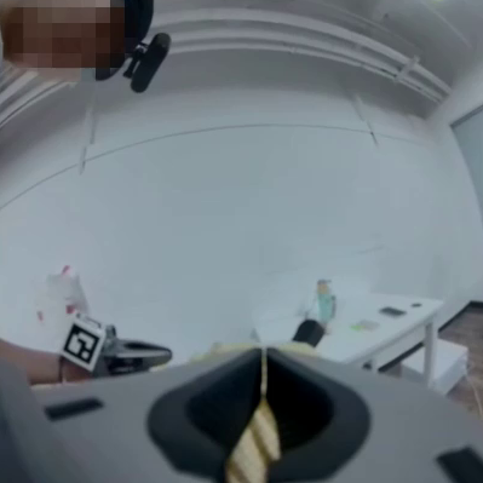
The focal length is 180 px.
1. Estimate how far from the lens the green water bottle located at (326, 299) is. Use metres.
0.996 m
